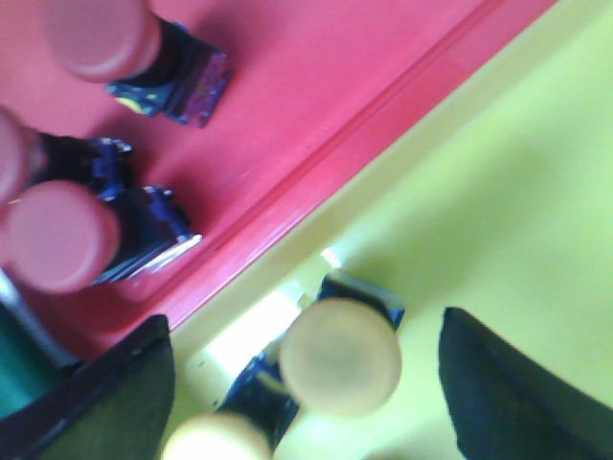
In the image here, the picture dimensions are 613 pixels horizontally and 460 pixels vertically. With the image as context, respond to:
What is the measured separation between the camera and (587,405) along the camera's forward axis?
74 millimetres

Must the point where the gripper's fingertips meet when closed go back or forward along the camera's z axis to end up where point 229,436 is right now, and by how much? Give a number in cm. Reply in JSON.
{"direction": "forward", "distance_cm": 3.2}

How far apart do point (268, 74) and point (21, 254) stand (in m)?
0.131

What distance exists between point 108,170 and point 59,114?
56 mm

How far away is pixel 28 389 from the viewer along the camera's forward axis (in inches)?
6.70

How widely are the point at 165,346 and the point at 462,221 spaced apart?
14.9 centimetres

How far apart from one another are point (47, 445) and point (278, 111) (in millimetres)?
182

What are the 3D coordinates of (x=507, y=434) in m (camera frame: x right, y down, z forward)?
(0.035, 0.038, 0.083)

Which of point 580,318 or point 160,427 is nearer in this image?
point 160,427

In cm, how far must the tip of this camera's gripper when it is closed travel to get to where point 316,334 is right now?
2.8

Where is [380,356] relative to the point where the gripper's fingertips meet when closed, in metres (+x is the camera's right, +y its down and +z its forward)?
(0.021, 0.010, 0.025)

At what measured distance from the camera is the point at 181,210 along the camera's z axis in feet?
0.732

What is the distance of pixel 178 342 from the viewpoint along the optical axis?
21.9cm

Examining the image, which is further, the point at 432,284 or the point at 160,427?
the point at 432,284

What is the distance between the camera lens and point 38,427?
0.227 ft

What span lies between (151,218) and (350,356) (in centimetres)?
10.3

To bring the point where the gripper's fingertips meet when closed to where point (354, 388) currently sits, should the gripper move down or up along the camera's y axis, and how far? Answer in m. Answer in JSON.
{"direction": "down", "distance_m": 0.019}

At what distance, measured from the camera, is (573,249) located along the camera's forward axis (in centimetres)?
20.4

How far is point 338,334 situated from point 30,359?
4.67 inches

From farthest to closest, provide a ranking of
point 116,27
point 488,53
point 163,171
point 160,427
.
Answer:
point 163,171, point 488,53, point 116,27, point 160,427

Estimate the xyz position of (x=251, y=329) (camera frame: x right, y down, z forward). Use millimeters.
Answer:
(-28, 52, 225)

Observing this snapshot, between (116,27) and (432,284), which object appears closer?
(116,27)

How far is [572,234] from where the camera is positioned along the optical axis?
0.669 ft

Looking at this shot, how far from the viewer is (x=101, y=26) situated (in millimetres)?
150

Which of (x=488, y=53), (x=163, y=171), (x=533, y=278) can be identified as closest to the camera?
(x=488, y=53)

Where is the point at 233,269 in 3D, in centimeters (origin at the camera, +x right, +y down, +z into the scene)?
(-3.2, 2.1, 19.8)

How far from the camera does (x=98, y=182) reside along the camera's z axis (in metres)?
0.208
